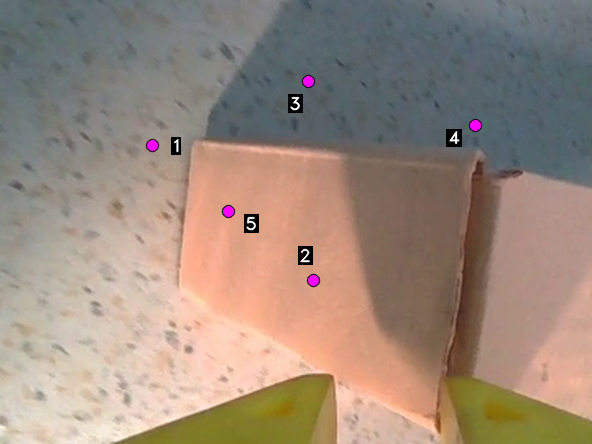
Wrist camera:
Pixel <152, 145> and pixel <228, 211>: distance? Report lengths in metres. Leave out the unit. 0.033
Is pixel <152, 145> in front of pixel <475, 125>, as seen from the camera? yes
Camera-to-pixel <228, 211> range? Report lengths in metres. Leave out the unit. 0.152
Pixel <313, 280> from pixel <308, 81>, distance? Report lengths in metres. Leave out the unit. 0.091
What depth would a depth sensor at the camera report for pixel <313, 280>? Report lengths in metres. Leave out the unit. 0.120
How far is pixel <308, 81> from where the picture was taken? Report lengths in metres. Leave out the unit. 0.194
